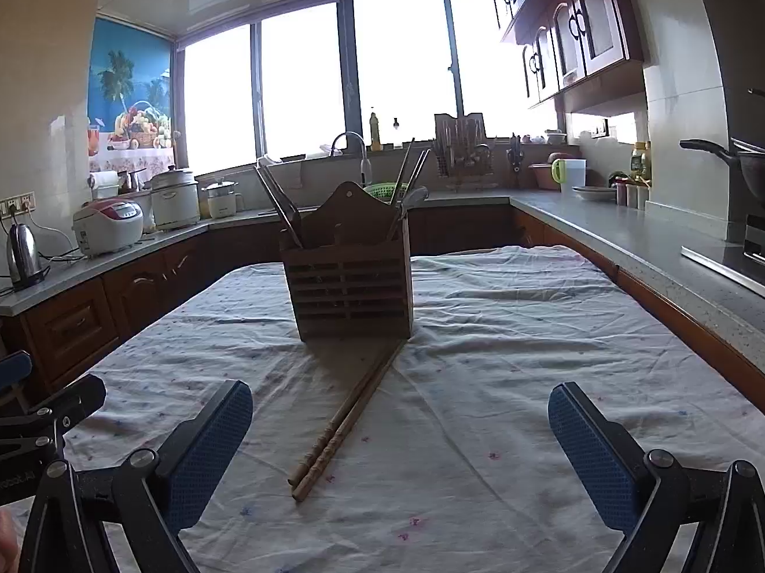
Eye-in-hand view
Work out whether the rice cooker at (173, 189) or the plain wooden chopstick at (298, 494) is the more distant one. rice cooker
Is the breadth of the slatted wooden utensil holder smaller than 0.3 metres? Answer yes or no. Yes
